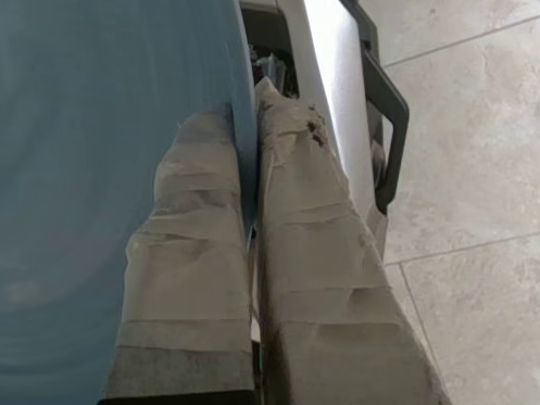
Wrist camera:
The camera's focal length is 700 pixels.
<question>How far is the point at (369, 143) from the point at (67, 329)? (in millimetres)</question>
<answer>About 791 mm.</answer>
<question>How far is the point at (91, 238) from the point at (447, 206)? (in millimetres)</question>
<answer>About 1056 mm.</answer>
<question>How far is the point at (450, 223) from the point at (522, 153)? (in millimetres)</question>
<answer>About 162 mm.</answer>
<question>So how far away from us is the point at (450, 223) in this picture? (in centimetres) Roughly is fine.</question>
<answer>Looks like 119 cm.</answer>
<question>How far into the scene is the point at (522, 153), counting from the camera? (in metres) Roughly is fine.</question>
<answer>The point at (522, 153) sits about 1.11 m away.</answer>
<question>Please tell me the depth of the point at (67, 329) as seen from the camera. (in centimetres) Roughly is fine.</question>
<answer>It's about 18 cm away.</answer>
